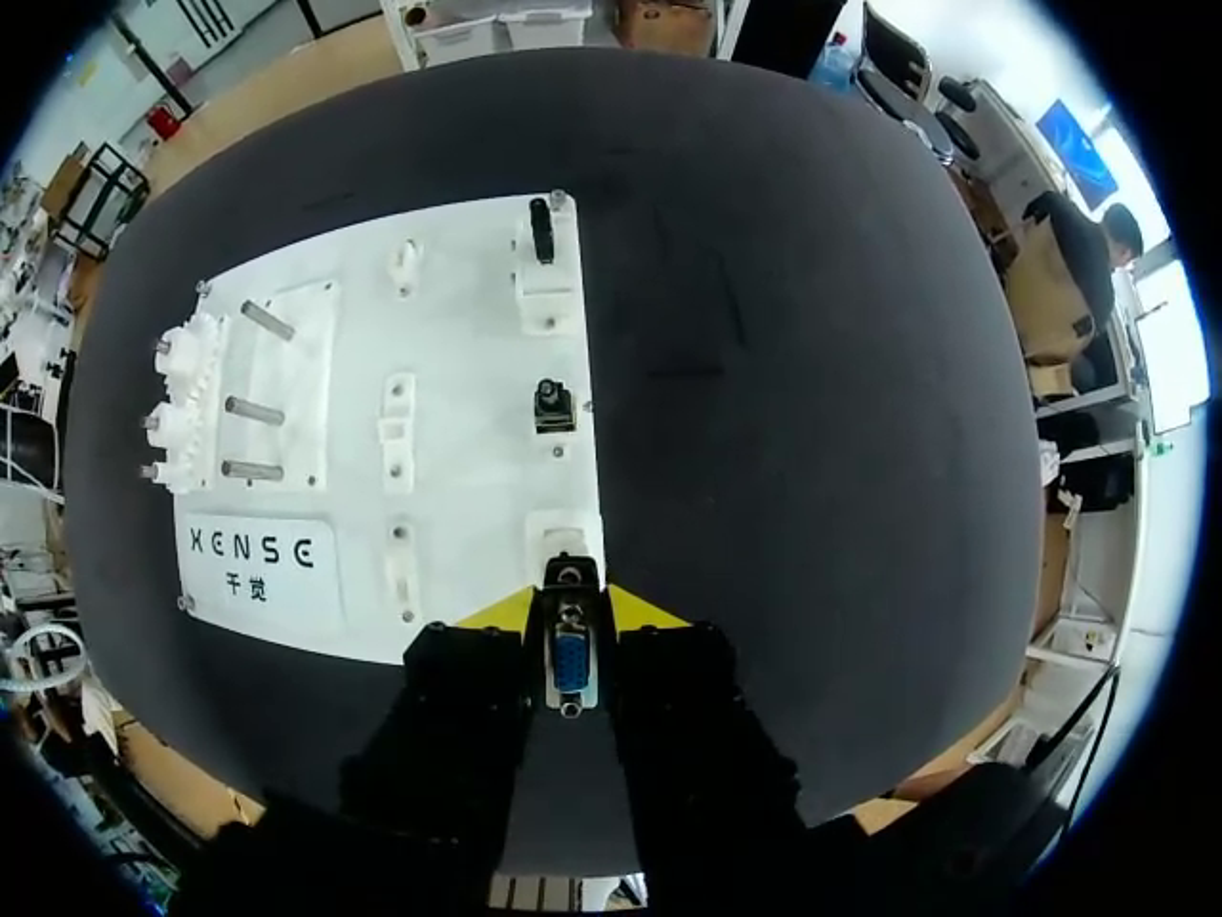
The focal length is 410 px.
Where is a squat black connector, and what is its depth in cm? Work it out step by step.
Location: (550, 405)
Endpoints: (554, 381), (554, 432)
Span in the image = 432 - 381 = 51 px
Actual span: about 2.1 cm
Depth = focal length * actual span / span in the image = 410 * 2.1 / 51 = 16.9 cm
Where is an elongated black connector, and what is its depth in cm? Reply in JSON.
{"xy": [539, 234], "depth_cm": 15.2}
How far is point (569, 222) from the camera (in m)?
0.182
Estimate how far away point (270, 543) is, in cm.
16.9
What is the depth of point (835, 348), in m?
0.205
